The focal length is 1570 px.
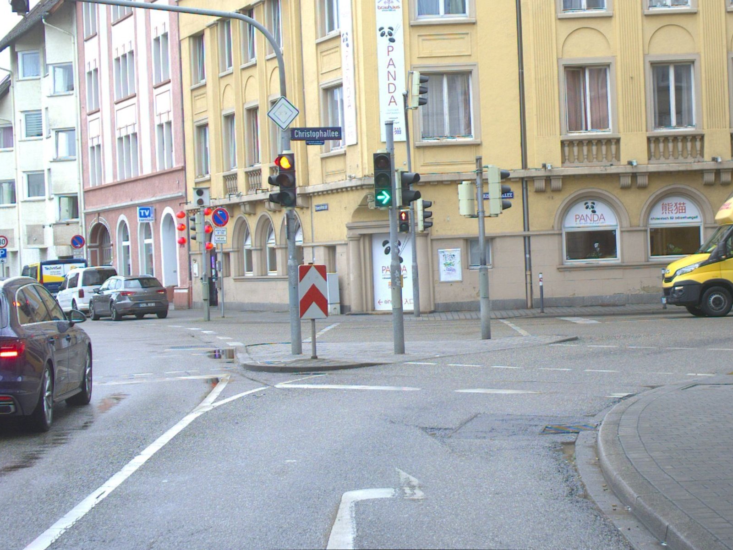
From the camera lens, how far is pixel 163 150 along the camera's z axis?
61.8 m

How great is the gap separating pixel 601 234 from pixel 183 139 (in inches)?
712

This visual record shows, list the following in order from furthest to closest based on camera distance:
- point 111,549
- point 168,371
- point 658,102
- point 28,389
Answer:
point 658,102
point 168,371
point 28,389
point 111,549

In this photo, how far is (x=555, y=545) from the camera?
27.1 ft

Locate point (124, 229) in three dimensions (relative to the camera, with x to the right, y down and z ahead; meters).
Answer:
(-10.41, -1.93, 67.63)

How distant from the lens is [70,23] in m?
71.8

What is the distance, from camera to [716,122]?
1670 inches

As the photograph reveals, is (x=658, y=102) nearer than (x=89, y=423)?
No

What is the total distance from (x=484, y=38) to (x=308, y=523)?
34848mm

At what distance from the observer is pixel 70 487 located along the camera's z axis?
10.5 metres

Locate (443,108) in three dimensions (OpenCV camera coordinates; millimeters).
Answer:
(2134, -4576, 43392)

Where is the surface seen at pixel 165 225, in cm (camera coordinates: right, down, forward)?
(-796, -195, 6216)

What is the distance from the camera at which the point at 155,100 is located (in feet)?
205

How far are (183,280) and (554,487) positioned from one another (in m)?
51.2

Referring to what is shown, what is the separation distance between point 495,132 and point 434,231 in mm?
3149

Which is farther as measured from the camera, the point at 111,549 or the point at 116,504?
the point at 116,504

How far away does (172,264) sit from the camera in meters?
61.8

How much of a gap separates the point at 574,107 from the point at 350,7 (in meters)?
7.25

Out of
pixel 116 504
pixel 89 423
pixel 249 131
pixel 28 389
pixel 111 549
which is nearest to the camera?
pixel 111 549

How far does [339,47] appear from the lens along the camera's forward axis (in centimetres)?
4520

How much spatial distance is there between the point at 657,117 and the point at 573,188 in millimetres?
2952

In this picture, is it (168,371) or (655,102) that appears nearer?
(168,371)

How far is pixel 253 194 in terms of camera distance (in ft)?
169
